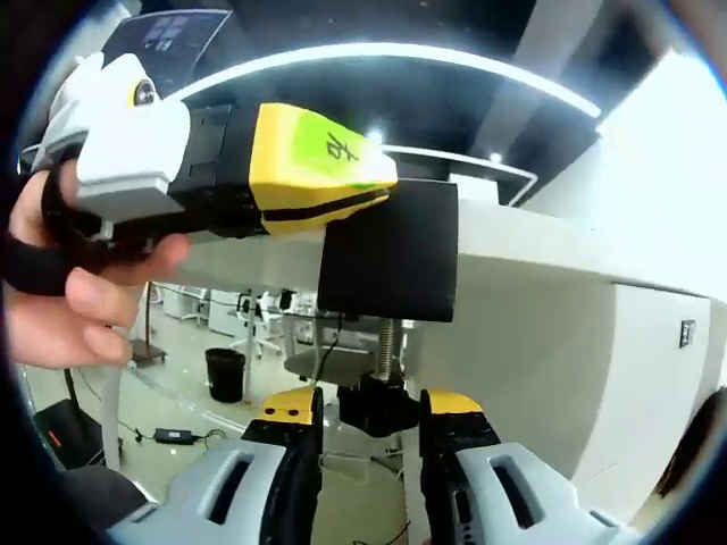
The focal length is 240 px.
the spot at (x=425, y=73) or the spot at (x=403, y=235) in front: The spot at (x=403, y=235).
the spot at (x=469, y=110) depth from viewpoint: 2180 millimeters.
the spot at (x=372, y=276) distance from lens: 83 millimeters.
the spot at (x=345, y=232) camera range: 86 millimeters.
